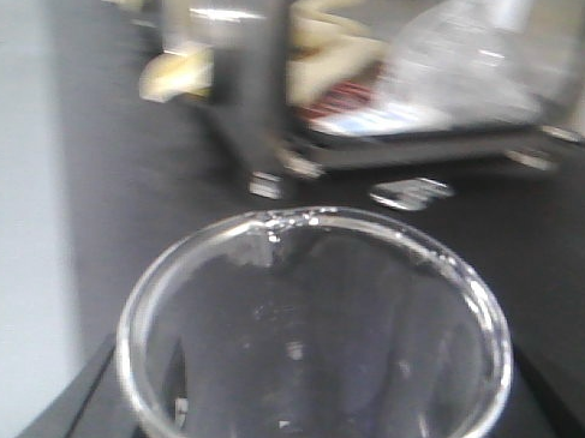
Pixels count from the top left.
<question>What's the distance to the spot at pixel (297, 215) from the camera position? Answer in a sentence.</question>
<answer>From the viewpoint of this photo, the spot at pixel (297, 215) is 127 millimeters away.</answer>
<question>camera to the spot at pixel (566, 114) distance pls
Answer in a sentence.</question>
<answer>The picture puts the spot at pixel (566, 114) at a depth of 745 millimeters.</answer>
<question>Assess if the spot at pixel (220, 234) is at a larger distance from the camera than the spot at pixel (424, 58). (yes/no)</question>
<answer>no</answer>
